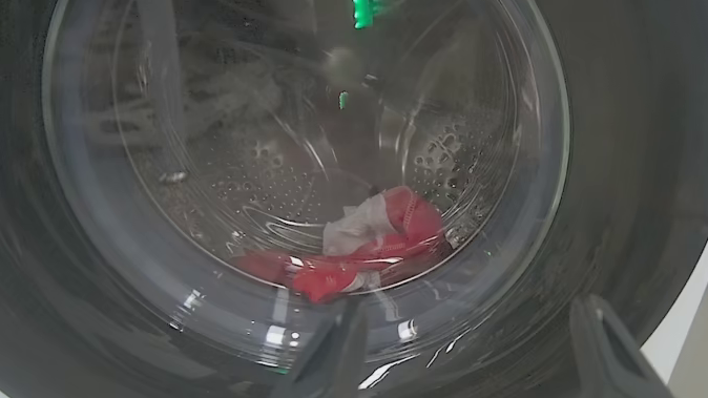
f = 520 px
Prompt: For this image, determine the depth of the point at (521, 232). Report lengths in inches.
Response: 14.5 in

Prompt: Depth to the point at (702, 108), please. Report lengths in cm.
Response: 27.3 cm

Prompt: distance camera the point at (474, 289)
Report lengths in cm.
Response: 39.6 cm

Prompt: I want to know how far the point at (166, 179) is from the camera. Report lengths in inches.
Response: 17.8 in

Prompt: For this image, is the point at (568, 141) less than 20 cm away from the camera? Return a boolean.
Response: False

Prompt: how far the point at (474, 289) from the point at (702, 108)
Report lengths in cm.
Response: 20.7 cm

